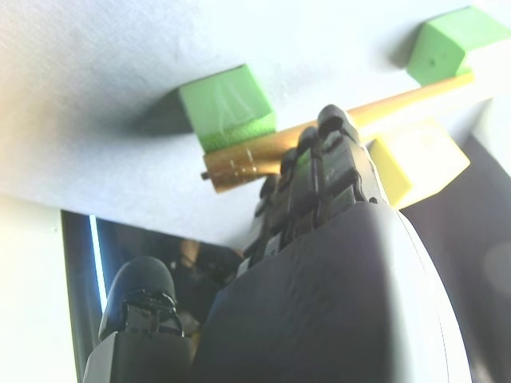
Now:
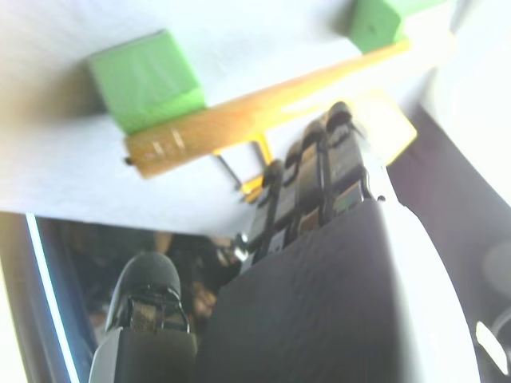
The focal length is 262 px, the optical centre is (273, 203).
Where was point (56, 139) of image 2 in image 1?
[139, 154]
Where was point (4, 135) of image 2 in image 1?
[100, 148]
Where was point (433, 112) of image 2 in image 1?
[486, 141]
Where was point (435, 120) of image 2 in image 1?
[489, 149]
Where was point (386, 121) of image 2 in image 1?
[439, 149]
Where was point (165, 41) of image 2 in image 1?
[245, 73]
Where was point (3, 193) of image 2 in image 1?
[88, 198]
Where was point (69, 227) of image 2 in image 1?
[125, 232]
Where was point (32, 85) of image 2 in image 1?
[131, 109]
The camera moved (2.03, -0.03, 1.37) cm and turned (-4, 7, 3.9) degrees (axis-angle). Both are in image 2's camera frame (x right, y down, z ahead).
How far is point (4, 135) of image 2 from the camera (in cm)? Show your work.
Same point in image 1: (100, 148)
Lens distortion: too large to triangulate
Depth ≈ 18.7 cm
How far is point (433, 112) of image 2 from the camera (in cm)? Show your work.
Same point in image 1: (486, 141)
Lens distortion: small
Corrected for the turn = (486, 141) rotated by (4, -7, -3.9) degrees = (436, 115)
Shift in x = 436 − 433 = 3 px, too small to triangulate
Depth ≈ 57.7 cm
